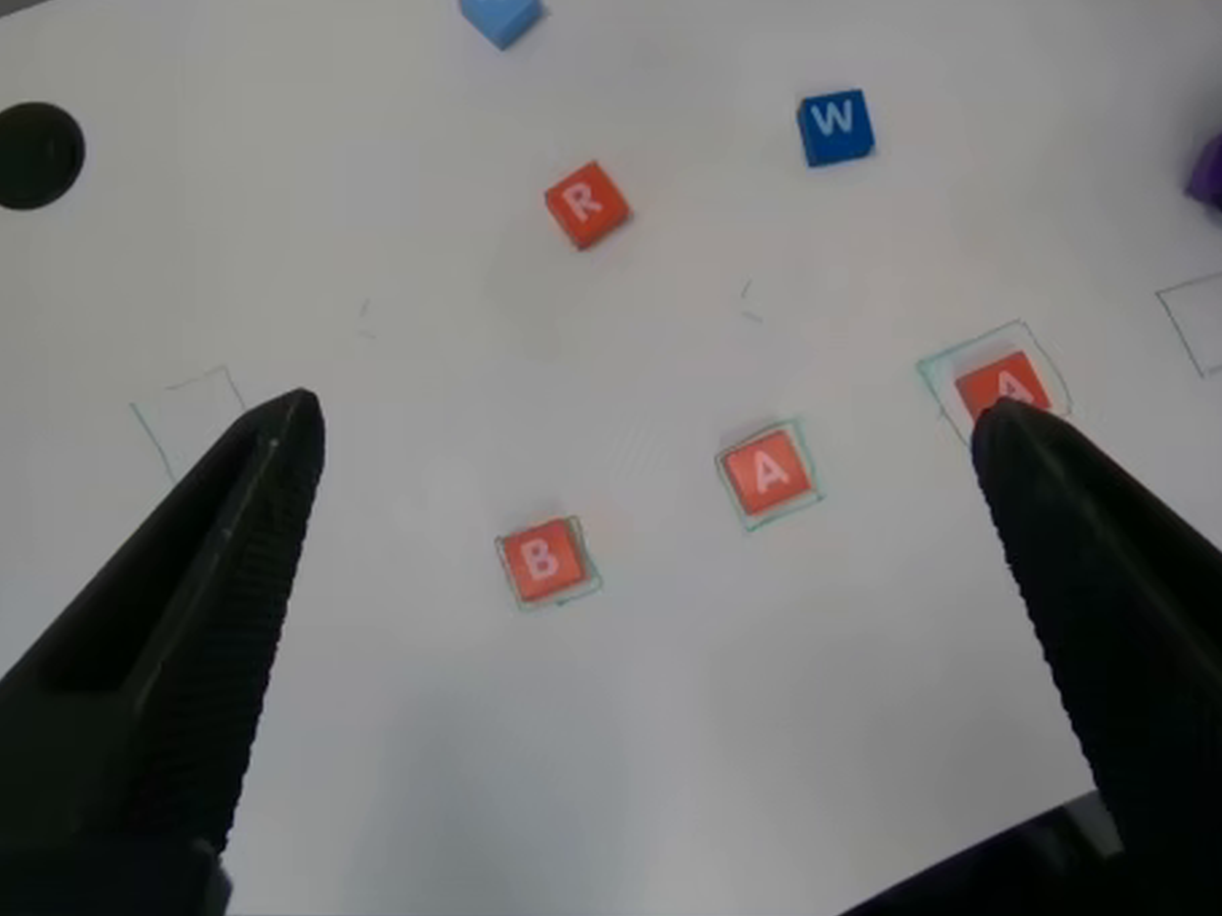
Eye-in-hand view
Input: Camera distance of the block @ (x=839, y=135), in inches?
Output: Close to 16.4 in.
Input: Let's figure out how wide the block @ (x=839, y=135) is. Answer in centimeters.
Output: Close to 3.3 cm.
